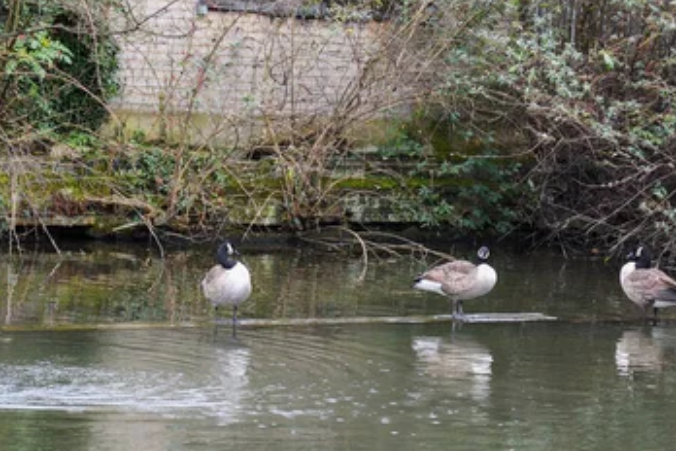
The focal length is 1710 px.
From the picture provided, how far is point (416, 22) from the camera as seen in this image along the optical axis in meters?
22.4

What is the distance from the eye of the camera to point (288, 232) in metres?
23.0

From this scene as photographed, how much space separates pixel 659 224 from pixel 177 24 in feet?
28.8

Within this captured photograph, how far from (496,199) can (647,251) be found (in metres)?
4.51

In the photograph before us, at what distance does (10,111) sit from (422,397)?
1156cm

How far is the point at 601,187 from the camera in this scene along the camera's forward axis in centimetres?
2135

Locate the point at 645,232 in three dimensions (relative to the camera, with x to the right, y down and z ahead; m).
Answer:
(3.84, 0.08, 21.34)

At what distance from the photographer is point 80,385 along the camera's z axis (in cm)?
1212

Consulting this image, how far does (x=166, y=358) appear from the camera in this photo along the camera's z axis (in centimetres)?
1351

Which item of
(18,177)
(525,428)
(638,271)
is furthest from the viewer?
(18,177)

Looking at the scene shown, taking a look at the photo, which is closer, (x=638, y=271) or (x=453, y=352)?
(x=453, y=352)

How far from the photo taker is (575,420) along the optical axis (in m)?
11.7

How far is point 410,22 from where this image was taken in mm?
22445

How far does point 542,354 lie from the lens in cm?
1447

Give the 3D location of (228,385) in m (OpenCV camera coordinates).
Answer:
(-0.80, 1.16, 12.43)

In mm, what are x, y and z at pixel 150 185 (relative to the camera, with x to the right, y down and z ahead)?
(-2413, -513, 22020)

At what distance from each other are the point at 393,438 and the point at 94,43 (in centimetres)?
1295

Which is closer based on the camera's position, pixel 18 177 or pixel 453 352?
pixel 453 352

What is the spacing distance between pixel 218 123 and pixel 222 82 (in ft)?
4.90

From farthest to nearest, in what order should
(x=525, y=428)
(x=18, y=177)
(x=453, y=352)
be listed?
(x=18, y=177), (x=453, y=352), (x=525, y=428)

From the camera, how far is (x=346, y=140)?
76.7 feet

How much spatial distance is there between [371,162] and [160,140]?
2964 mm
